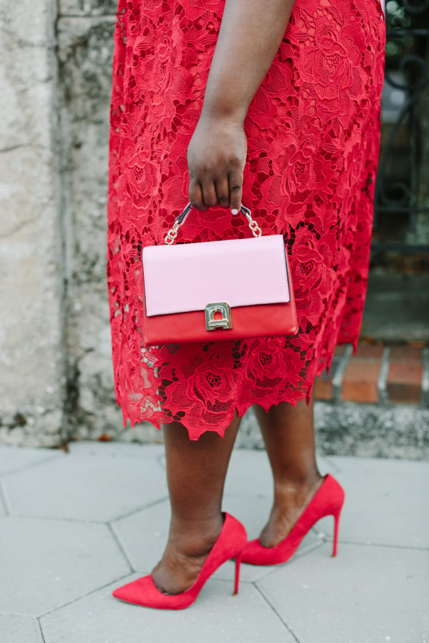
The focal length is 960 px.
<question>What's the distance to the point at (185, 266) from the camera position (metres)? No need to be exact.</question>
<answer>1.4</answer>
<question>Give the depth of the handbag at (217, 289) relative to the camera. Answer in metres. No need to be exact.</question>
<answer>1.4</answer>
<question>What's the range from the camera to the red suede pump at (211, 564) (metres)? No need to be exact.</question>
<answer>1.5</answer>
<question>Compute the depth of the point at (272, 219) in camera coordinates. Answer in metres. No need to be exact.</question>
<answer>1.4</answer>
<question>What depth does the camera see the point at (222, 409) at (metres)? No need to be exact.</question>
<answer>1.5</answer>
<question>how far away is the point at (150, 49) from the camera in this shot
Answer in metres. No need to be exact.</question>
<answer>1.5</answer>
